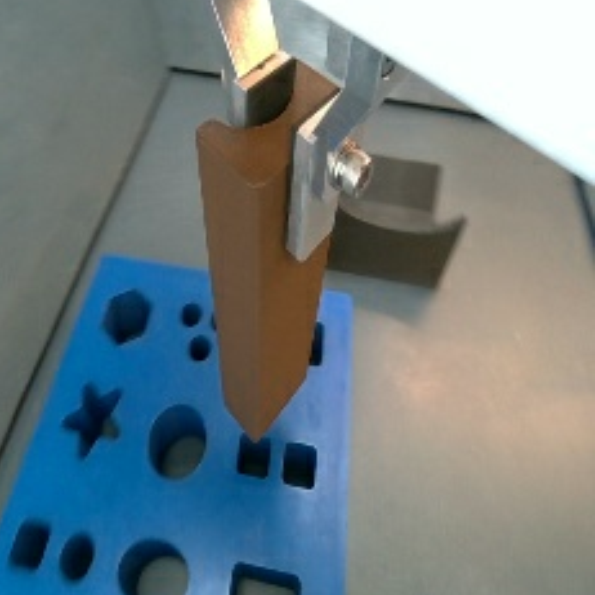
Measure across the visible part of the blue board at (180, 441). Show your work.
Real size ≈ 23.0 cm
Edge pixels: (35, 437), (349, 447)
Size in pixels = √((349 − 35)² + (447 − 437)²) = 314 px
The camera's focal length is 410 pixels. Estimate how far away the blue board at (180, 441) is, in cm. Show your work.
Distance = focal length × real size / size in pixels = 410 × 23.0 / 314 = 30.0 cm
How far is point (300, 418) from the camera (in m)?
0.300
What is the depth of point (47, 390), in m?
0.366
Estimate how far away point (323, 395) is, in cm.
30.8
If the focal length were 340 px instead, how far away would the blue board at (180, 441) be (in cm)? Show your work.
Distance = focal length × real size / size in pixels = 340 × 23.0 / 314 = 24.9 cm
